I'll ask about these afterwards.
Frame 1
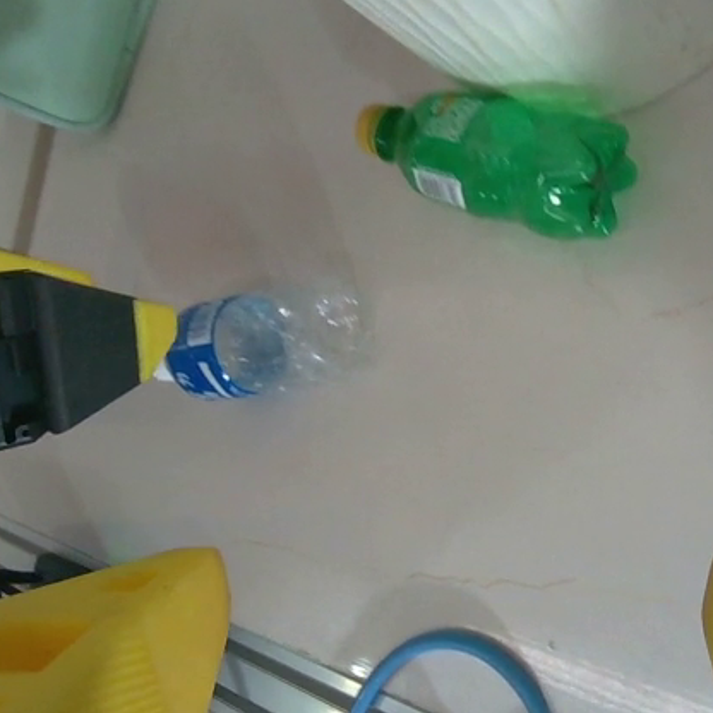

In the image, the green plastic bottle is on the right.
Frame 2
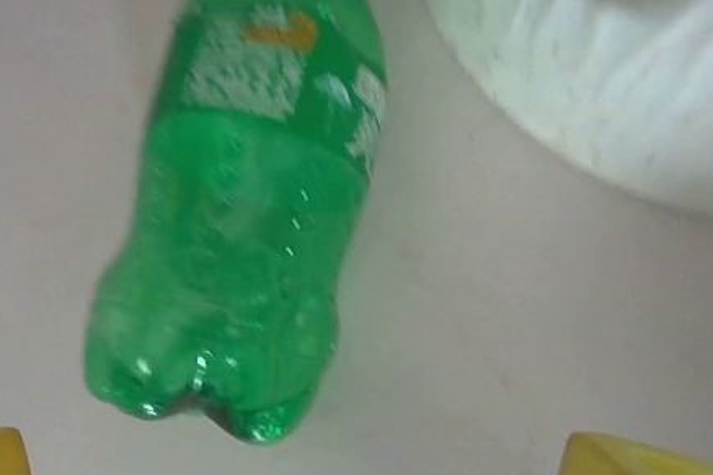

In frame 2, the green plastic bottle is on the left.
